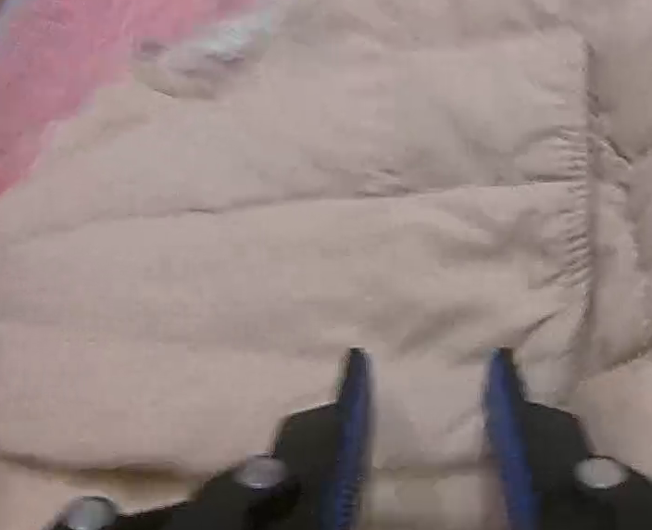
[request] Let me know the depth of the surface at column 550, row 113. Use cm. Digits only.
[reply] 14.9
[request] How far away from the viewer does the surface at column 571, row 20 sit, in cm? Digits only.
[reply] 15.4
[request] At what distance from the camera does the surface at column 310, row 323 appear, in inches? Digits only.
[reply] 6.8
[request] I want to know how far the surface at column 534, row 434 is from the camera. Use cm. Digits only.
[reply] 9.4
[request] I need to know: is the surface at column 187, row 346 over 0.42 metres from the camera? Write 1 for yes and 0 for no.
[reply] 0
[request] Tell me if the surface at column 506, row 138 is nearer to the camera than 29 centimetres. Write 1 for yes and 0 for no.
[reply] 1
